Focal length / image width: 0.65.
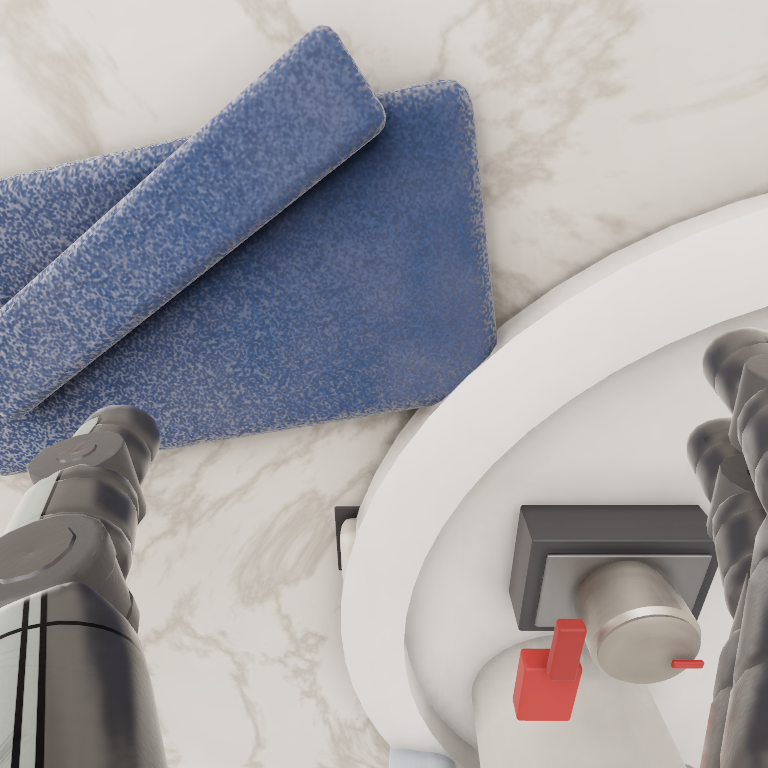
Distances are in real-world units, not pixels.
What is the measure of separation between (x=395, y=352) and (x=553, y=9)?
0.624 feet

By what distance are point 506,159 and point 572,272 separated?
7.8cm

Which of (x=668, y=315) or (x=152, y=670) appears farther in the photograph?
(x=152, y=670)

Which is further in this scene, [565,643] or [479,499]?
[479,499]

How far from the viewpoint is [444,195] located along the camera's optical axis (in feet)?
0.87

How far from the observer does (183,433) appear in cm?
33.0

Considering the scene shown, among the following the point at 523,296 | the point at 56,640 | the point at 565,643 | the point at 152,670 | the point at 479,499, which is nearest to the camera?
the point at 56,640

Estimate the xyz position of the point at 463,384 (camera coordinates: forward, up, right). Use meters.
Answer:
(0.311, 0.000, 0.048)

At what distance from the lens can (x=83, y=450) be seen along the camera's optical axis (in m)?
0.11

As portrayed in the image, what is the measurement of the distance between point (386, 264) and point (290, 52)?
106mm

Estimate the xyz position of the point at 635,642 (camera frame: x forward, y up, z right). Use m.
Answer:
(0.309, -0.156, 0.151)

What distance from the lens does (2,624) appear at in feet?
0.21

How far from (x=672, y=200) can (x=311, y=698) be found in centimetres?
51.8

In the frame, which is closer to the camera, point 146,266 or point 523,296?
point 146,266

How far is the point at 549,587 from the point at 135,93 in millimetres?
393

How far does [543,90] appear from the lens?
269mm

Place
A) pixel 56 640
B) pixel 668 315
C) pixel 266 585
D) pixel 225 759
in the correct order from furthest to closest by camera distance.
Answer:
pixel 225 759 → pixel 266 585 → pixel 668 315 → pixel 56 640

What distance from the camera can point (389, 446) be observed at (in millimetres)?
369

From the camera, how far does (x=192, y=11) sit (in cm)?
25.5

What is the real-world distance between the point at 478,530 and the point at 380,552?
0.08 metres

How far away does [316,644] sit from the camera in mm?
465

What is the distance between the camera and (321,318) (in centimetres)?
29.5

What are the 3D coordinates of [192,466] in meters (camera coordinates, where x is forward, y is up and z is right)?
(0.379, -0.061, -0.141)
